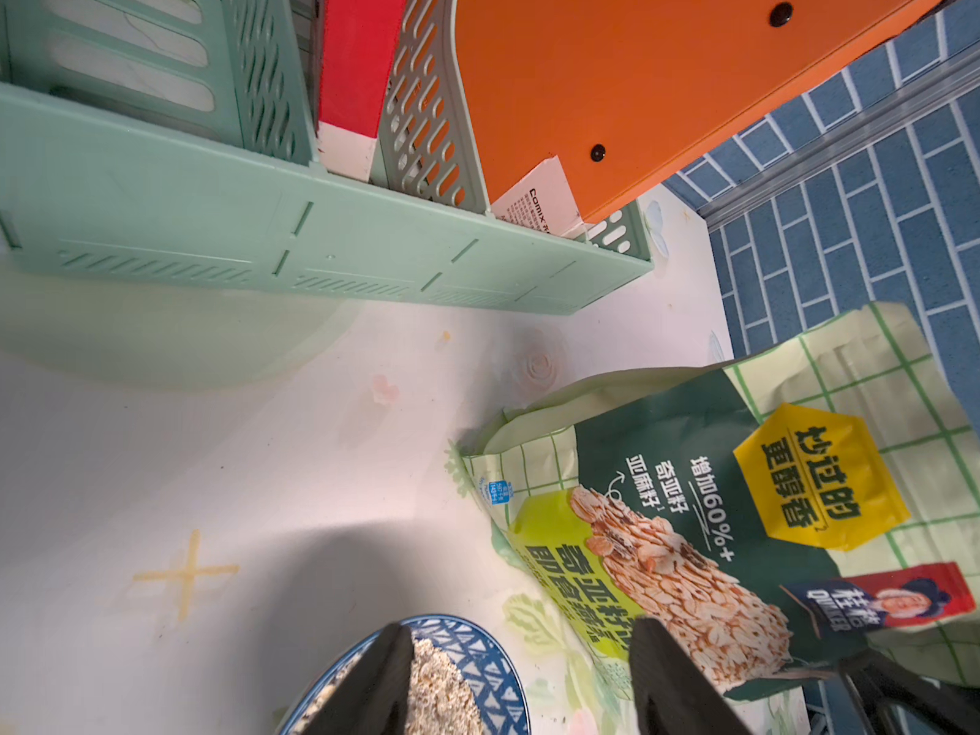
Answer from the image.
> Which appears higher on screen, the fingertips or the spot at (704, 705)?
the fingertips
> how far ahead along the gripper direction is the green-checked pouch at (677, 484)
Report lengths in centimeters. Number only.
8.1
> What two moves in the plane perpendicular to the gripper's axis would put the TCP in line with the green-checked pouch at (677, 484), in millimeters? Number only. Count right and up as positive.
(68, -27)
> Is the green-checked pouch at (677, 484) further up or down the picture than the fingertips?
up
